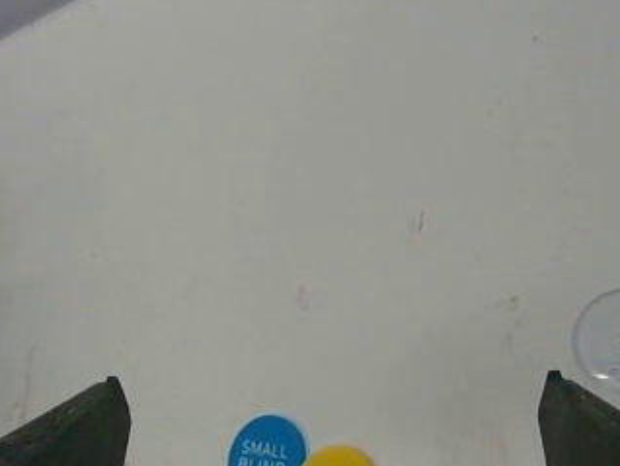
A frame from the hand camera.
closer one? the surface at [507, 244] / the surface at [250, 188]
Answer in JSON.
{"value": "surface at [507, 244]"}
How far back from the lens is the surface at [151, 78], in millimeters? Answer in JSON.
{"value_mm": 641}
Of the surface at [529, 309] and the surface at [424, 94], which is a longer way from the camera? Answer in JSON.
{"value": "surface at [424, 94]"}
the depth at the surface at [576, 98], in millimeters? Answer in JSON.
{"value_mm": 419}
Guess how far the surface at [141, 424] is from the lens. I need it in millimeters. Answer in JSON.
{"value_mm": 491}
